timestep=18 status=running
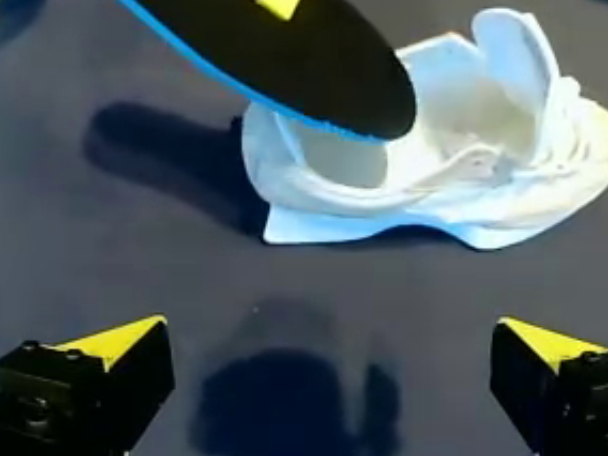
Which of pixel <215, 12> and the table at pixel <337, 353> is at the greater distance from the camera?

table at pixel <337, 353>

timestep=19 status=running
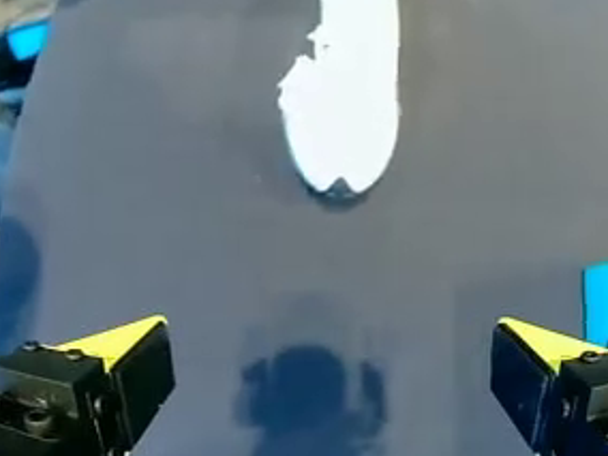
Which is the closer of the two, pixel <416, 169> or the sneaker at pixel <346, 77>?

sneaker at pixel <346, 77>

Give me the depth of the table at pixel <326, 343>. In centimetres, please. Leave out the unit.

40.9

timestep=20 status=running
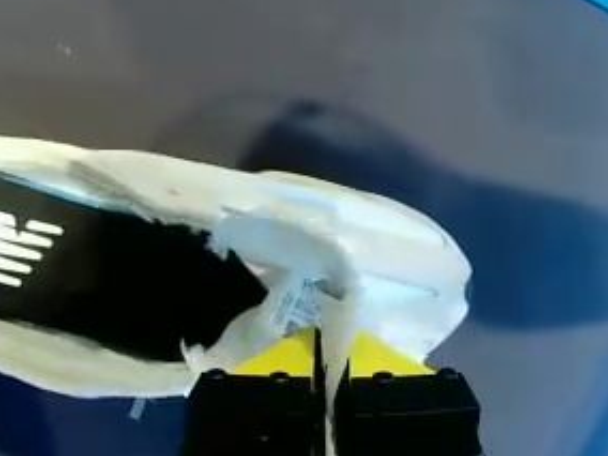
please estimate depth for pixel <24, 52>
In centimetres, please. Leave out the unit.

19.1

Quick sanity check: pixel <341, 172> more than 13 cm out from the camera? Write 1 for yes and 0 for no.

1

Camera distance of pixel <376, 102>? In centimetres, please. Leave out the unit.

25.7

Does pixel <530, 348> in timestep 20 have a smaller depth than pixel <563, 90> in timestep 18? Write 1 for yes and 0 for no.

0

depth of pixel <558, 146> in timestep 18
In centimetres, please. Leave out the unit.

24.9

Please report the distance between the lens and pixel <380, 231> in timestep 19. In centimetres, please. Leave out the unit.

42.7

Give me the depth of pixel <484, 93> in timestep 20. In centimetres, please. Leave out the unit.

28.6

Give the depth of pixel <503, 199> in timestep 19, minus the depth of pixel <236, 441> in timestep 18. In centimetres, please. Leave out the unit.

14.7

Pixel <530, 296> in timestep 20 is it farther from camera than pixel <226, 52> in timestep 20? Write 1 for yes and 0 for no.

1

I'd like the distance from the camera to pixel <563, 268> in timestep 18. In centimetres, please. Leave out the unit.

31.0

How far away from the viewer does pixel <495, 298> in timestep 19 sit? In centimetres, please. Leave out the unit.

41.1

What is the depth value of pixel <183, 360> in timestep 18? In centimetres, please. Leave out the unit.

29.4

